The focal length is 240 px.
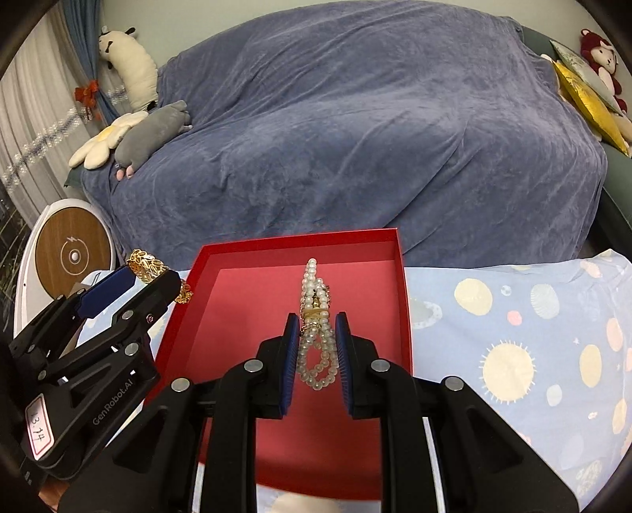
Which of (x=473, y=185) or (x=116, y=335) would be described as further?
(x=473, y=185)

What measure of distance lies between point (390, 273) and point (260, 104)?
91.3cm

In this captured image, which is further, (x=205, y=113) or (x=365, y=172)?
(x=205, y=113)

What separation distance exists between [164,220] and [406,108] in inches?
36.65

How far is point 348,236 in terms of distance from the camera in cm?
25.3

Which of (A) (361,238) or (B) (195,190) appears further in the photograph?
(B) (195,190)

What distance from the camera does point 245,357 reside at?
234mm

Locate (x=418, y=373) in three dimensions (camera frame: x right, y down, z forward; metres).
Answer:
(0.092, 0.106, 0.188)

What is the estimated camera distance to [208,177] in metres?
0.69

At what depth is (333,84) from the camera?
750mm

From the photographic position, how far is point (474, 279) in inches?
9.23

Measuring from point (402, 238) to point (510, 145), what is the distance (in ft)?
1.44

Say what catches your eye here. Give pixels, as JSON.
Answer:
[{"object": "bench", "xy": [533, 336]}, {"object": "pink-edged sticker", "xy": [38, 428]}]

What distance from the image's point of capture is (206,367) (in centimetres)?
23.1

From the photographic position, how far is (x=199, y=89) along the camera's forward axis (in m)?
0.96

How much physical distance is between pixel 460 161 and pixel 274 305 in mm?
581

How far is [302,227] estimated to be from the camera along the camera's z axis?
0.72 metres

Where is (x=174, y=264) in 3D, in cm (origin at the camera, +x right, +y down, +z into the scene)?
(-63.4, 3.5, 95.6)
